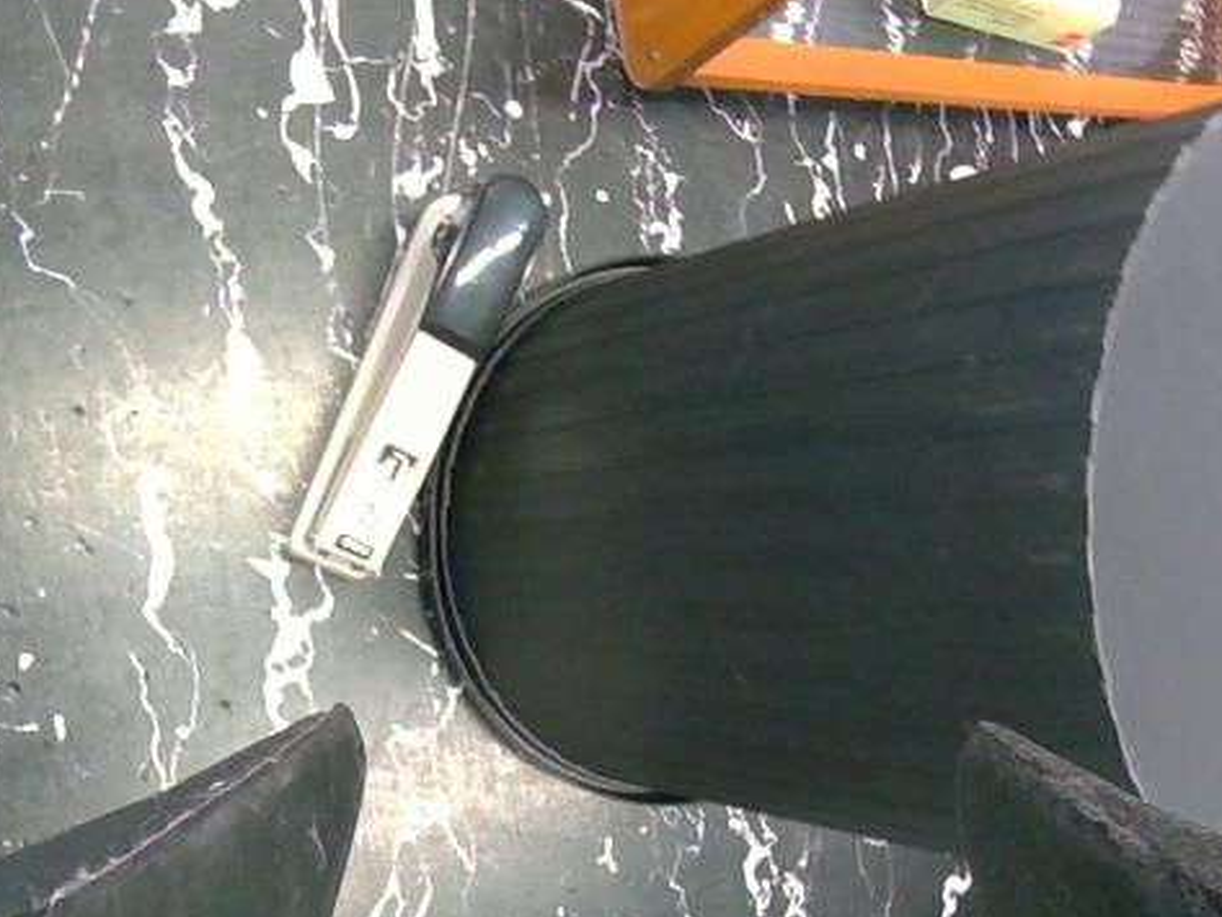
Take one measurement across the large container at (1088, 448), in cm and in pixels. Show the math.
Real span ≈ 15.4 cm
Opposite edges: (936, 846), (990, 174)
Span in the image = √((990 - 936)² + (846 - 174)²) = 674 px
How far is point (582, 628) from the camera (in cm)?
32.3
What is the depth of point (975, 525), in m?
0.198
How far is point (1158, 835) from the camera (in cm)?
9.3
